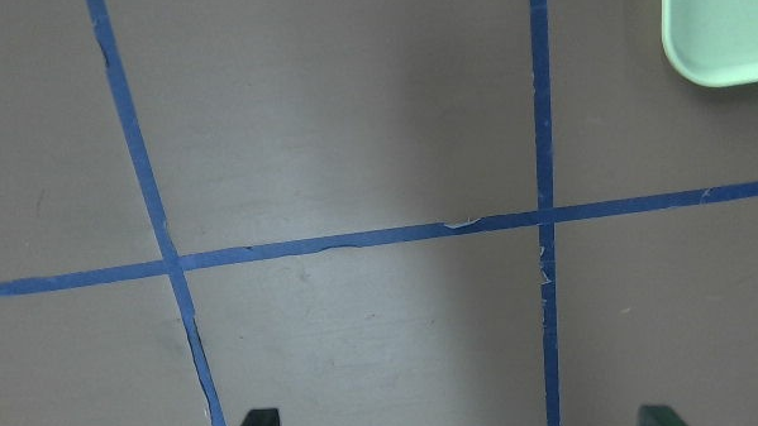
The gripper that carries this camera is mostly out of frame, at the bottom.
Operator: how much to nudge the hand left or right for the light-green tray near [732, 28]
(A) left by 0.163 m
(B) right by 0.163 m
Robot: B
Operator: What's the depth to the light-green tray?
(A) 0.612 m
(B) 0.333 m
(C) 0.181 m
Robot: B
